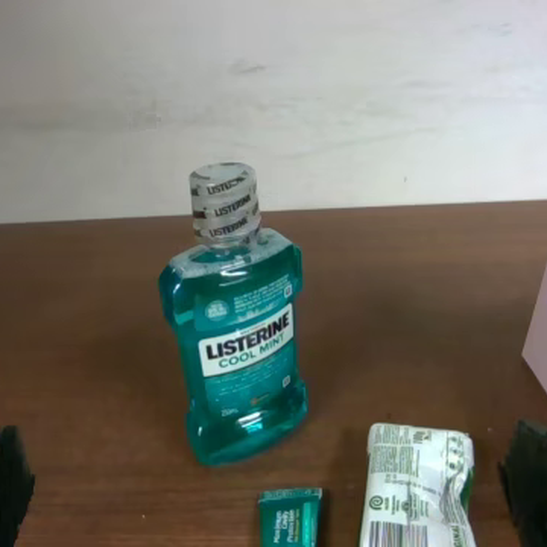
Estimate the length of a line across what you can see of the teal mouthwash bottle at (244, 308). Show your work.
Actual size ≈ 6.6 cm
Edge pixels: (168, 322), (294, 300)
Apparent size = √((294 − 168)² + (322 − 300)²) = 128 px
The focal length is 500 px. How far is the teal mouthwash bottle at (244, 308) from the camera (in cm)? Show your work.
Distance from the camera = focal length × actual size / apparent size = 500 × 6.6 / 128 = 25.8 cm
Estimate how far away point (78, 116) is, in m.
0.57
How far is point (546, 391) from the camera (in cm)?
33.2
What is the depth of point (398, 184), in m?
0.61
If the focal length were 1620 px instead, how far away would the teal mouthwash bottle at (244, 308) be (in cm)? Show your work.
Distance from the camera = focal length × actual size / apparent size = 1620 × 6.6 / 128 = 83.5 cm
